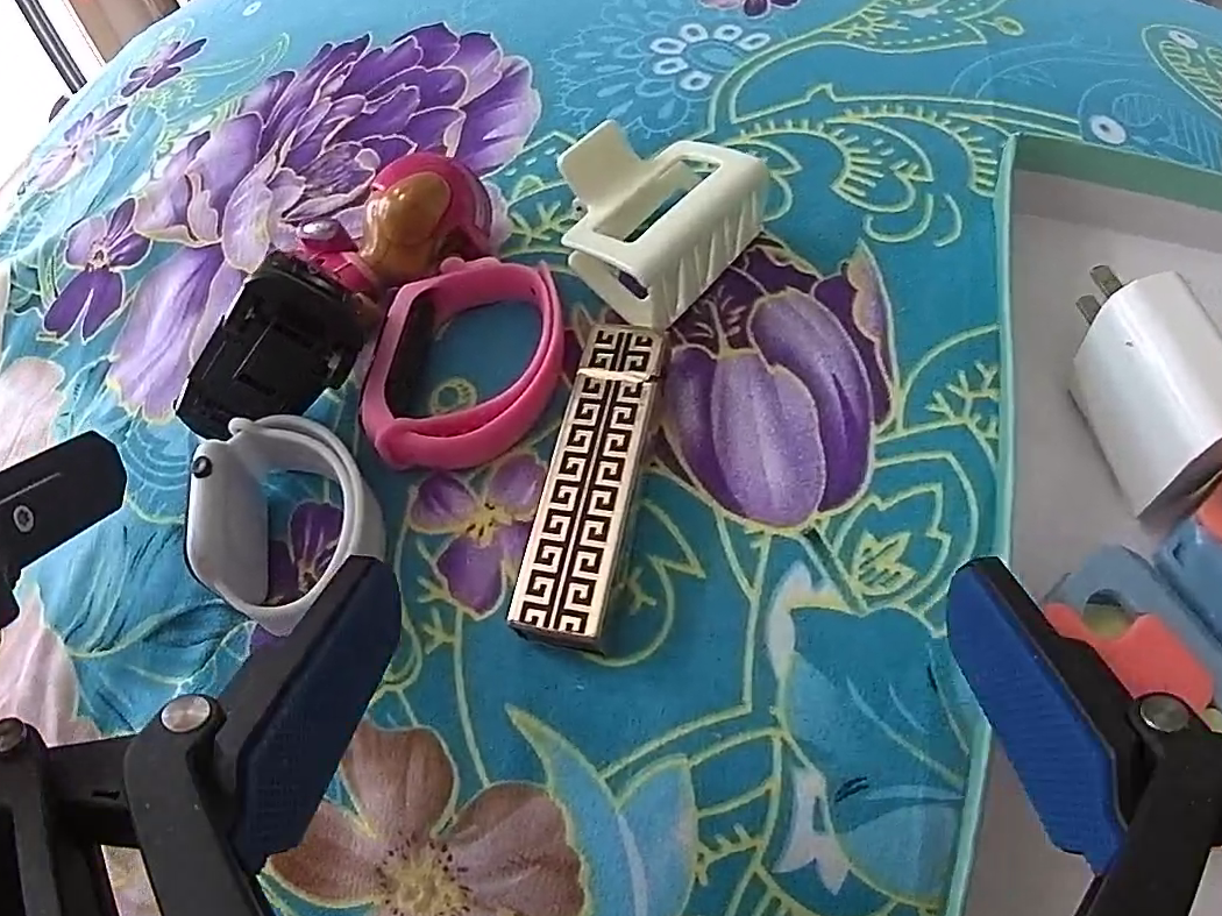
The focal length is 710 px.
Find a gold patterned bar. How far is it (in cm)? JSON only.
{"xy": [577, 541], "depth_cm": 14.9}
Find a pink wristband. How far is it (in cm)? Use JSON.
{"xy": [454, 441], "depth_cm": 16.5}
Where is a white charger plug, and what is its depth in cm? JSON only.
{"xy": [1166, 399], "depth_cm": 12.2}
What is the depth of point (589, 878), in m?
0.119
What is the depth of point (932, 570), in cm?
14.9
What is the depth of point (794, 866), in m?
0.116
